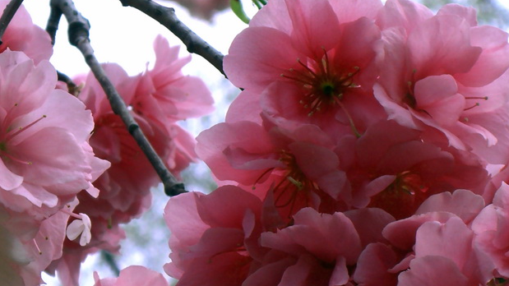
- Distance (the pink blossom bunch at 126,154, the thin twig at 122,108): 4.4 centimetres
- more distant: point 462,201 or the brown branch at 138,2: the brown branch at 138,2
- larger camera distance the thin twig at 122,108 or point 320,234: the thin twig at 122,108
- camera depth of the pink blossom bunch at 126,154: 40.2 centimetres
